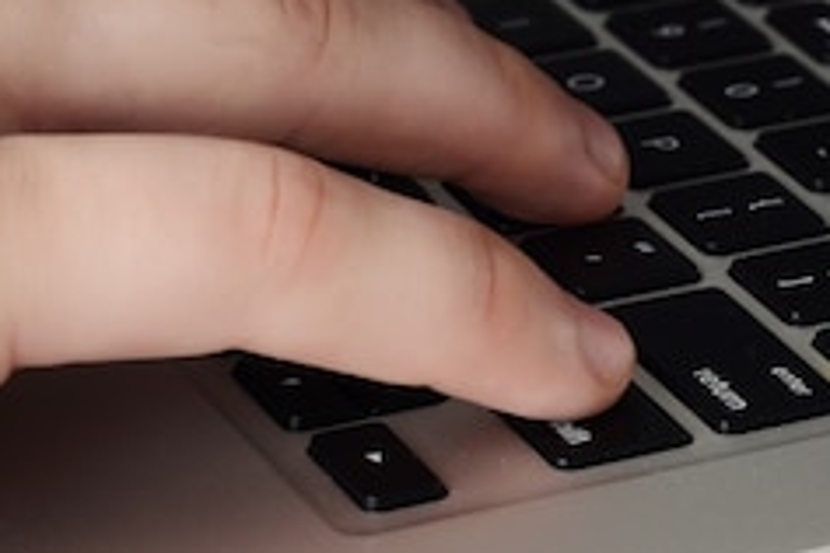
length the black keyboard key near (726, 362) please Answer: around 2.7 centimetres
What's the 3D distance the arrow key near (376, 467) to the black keyboard key near (726, 362)? Answer: around 4.5 centimetres
Okay, and how long is the arrow key near (376, 467)? Answer: around 1.5 centimetres
What's the range from the camera to the black keyboard key near (726, 362)? Answer: around 48.8 centimetres
What's the depth to the arrow key near (376, 467)? Answer: around 46.5 centimetres
